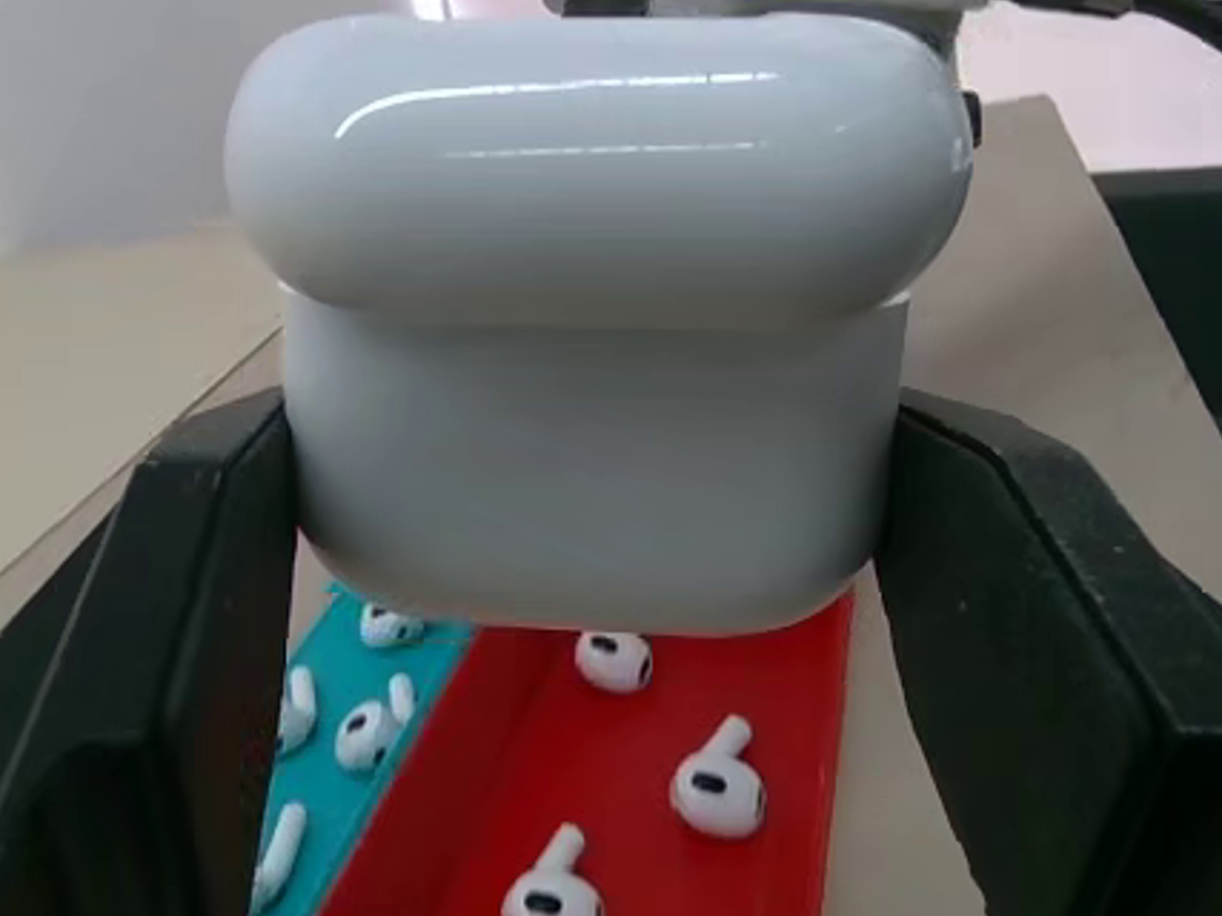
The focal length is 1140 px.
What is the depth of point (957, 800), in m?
0.08
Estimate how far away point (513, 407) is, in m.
0.09
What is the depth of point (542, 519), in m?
0.09
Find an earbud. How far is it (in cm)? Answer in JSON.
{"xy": [548, 908], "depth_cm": 20.4}
